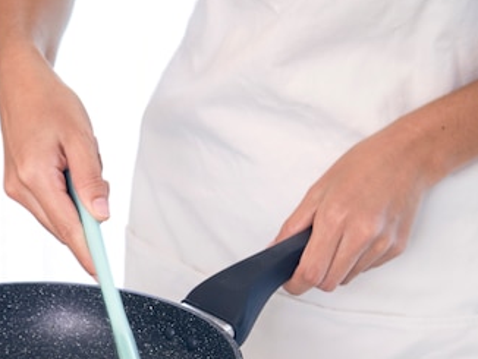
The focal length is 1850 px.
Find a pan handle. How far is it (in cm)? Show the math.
Position in the image: (248, 285)
Opposite edges: (208, 314), (311, 230)
Size in the image = √((311 - 208)² + (314 - 230)²) = 133 px
Real size ≈ 10.6 cm
Distance = focal length · real size / size in the image = 1850 · 10.6 / 133 = 147.4 cm
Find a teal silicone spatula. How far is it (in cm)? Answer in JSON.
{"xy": [118, 317], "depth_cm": 138.6}
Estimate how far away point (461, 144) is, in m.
1.603
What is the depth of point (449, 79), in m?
1.635
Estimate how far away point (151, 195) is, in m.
1.826
